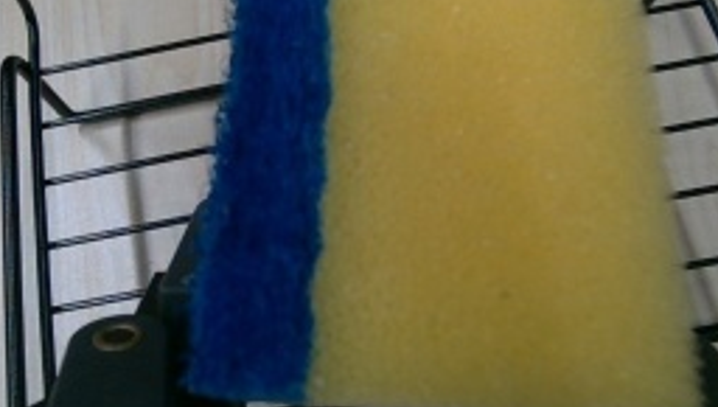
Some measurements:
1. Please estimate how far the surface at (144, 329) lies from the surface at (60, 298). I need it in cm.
approx. 12.9 centimetres
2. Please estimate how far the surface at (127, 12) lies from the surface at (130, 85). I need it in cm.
approx. 3.1 centimetres
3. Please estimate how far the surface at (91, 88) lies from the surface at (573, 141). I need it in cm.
approx. 18.8 centimetres
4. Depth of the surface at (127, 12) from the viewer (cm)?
approx. 21.6 centimetres
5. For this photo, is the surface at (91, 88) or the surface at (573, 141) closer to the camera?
the surface at (573, 141)
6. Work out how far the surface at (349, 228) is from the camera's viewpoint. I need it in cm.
approx. 6.1 centimetres
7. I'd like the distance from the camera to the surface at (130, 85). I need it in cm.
approx. 20.7 centimetres
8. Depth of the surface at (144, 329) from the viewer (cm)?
approx. 7.6 centimetres
